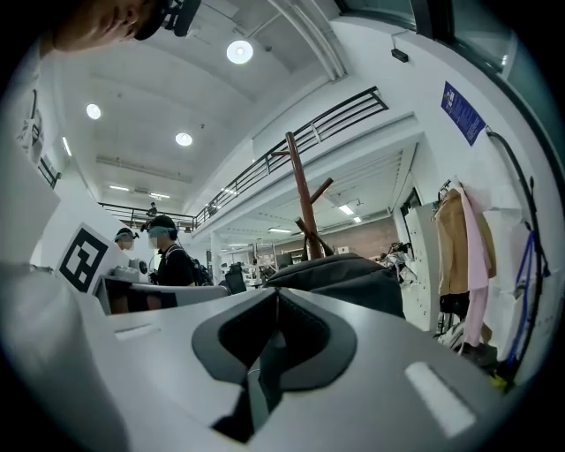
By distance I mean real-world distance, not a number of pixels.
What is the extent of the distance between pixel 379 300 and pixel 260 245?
3.092 metres

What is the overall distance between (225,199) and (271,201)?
2.155m

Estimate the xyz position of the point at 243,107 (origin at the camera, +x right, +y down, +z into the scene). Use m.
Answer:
(-1.237, -3.712, 3.336)

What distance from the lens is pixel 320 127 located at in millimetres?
2243

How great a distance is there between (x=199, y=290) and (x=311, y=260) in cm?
23.3

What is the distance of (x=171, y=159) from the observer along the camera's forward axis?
4166mm

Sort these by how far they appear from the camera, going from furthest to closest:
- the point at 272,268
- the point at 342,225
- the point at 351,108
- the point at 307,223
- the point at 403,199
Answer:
1. the point at 342,225
2. the point at 403,199
3. the point at 272,268
4. the point at 351,108
5. the point at 307,223

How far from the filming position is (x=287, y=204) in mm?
3618

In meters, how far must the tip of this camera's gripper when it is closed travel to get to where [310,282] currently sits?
0.174

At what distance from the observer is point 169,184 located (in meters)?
5.299

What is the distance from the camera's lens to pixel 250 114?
3513 mm

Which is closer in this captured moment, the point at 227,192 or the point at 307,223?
the point at 307,223

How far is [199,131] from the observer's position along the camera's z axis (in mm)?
3666

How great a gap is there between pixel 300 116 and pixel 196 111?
3318mm

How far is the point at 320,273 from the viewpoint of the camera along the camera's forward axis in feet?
0.844

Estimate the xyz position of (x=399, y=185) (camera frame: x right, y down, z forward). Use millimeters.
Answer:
(3351, -1103, 3019)

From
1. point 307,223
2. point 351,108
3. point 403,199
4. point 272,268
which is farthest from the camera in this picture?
point 403,199

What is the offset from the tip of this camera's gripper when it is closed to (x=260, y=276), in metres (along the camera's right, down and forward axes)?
(-0.478, 1.135, 2.777)

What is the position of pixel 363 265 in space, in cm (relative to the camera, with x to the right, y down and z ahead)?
(15.3, 7.7, 22.4)

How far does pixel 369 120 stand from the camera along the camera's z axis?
4.772 feet

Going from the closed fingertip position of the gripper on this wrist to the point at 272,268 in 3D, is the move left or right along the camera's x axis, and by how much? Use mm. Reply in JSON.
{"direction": "left", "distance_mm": 233}

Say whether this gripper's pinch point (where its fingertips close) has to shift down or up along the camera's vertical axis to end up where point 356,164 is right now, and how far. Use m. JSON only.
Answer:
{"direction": "up", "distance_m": 0.972}

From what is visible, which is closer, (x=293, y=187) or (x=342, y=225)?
(x=293, y=187)

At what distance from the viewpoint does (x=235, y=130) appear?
12.863ft

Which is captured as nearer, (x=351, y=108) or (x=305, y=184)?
(x=305, y=184)

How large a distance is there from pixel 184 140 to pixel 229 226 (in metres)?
3.197

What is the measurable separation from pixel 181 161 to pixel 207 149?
133.9cm
